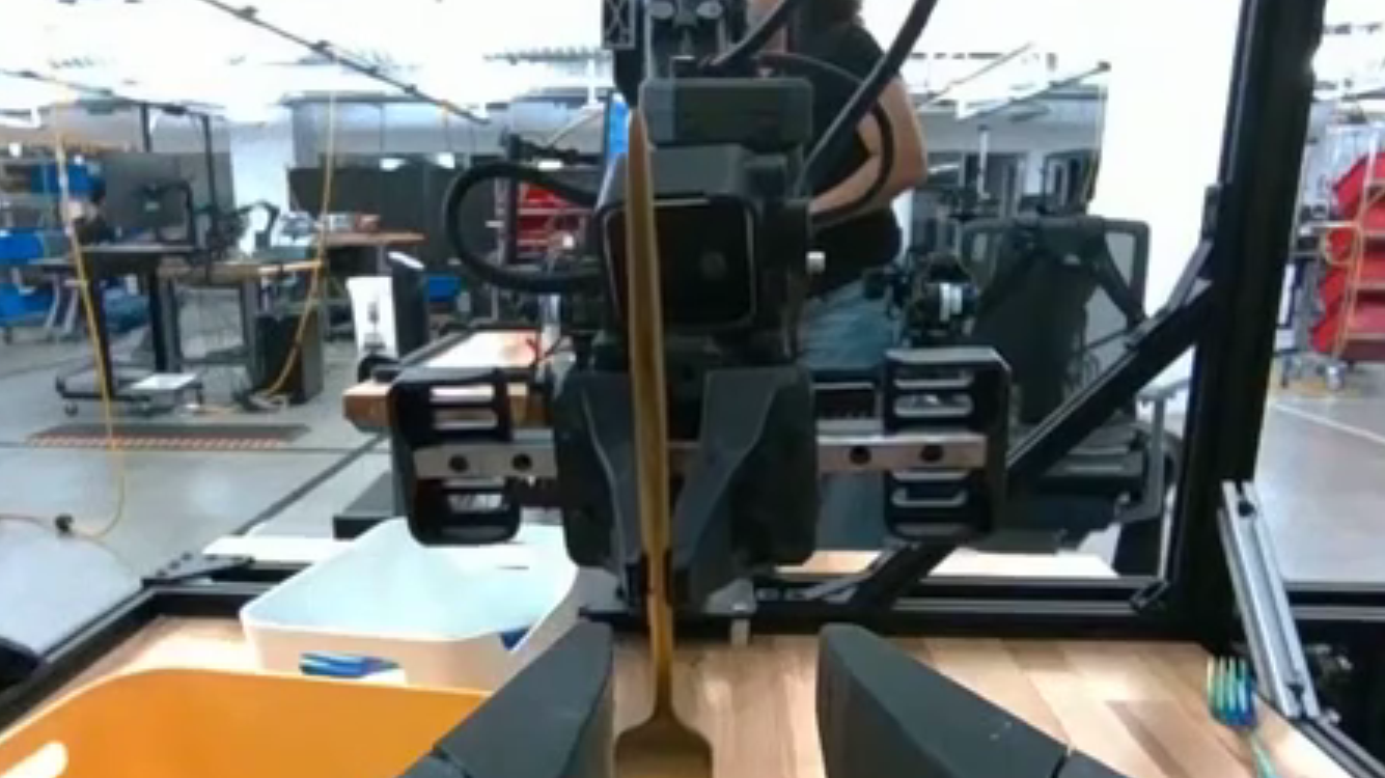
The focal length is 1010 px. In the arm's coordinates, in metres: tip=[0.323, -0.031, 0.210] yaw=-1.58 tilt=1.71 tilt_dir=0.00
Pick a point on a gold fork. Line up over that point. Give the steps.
Gold fork: at (655, 490)
Spot straight below the gripper: below the picture
Error right in the picture ≈ -0.007 m
Error up in the picture ≈ 0.123 m
Picture right, in the arm's axes = (cos(yaw), sin(yaw)) = (cos(-1.58), sin(-1.58)) = (-0.009, -1.000)
Picture up, in the arm's axes = (-sin(yaw), cos(yaw)) = (1.000, -0.009)
Move = error right × picture right + error up × picture up = -0.007 × (-0.009, -1.000) + 0.123 × (1.000, -0.009) = (0.123, 0.006) m
Goal = tip + move = (0.323, -0.031) + (0.123, 0.006) = (0.446, -0.025) m
Distance to move = √(0.123² + 0.006²) = 0.123 m
Lined up before the move (within 0.02 m)? 0.123 ≥ 0.02, so no
